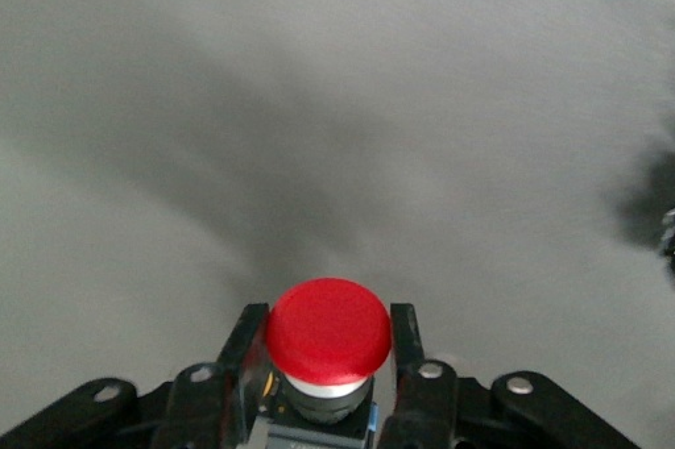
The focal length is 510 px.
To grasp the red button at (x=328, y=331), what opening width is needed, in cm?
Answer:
~3.3 centimetres
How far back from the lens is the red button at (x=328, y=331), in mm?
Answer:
~135 millimetres
